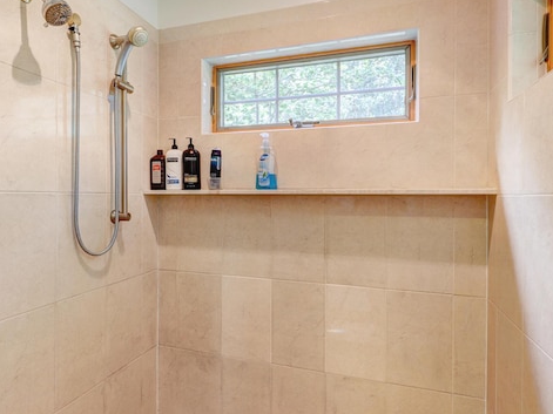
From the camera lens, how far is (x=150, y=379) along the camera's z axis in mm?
1763

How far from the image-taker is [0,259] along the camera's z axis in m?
1.01

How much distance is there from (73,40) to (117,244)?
837 millimetres

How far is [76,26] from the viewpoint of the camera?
1197 mm

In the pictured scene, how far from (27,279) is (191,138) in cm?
97

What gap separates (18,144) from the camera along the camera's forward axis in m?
1.06

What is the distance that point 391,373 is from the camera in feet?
5.13

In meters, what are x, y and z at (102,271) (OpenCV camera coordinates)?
(-0.75, 0.28, 1.44)

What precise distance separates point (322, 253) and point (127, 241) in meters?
0.90

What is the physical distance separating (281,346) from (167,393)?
0.69 m

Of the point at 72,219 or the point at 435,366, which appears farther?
the point at 435,366

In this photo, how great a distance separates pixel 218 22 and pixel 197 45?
0.15m

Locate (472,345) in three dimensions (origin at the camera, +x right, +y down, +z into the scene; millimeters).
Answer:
(780, 560, 1508)

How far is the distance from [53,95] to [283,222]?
41.8 inches

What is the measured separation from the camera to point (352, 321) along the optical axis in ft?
5.24

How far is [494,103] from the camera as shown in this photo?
4.64 ft

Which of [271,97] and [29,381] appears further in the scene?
[271,97]

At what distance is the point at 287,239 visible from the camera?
1.66 meters

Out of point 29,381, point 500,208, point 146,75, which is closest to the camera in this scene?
point 29,381

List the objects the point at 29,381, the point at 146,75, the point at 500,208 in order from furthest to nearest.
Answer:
the point at 146,75 > the point at 500,208 > the point at 29,381

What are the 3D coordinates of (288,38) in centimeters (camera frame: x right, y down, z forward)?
(5, -78, 165)

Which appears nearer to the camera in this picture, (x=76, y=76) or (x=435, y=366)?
(x=76, y=76)

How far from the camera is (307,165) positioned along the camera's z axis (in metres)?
1.63
